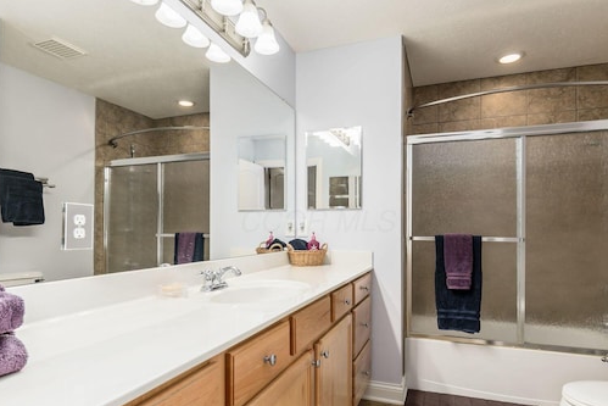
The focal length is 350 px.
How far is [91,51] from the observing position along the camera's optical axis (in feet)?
3.62

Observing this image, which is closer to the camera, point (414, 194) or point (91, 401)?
point (91, 401)

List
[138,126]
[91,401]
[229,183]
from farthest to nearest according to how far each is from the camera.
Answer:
[229,183] → [138,126] → [91,401]

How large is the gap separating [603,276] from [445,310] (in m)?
1.07

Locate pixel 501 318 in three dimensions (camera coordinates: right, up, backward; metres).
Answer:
(1.47, -0.86, -2.47)

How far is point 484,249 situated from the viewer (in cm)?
251

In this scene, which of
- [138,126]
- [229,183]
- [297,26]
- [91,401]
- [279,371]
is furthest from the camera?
[297,26]

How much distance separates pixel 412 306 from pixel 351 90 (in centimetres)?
161

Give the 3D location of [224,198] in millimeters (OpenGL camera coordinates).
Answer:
(-392, 21, -1757)

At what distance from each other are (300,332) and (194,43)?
1287mm

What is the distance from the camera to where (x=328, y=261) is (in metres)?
2.37

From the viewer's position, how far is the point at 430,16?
209 centimetres

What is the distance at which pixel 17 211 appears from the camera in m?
0.91

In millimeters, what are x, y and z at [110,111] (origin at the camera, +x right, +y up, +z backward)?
(-616, 289, -1152)

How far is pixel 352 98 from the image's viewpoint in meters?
2.39

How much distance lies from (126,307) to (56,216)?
0.34m

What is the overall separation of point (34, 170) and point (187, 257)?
645mm

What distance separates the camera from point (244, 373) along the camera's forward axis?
824 mm

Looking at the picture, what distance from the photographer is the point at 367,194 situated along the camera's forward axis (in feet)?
7.62

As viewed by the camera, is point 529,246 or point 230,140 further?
point 529,246

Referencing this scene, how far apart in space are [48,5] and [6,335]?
0.87m

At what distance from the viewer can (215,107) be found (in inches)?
65.8

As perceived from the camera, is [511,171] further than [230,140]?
Yes
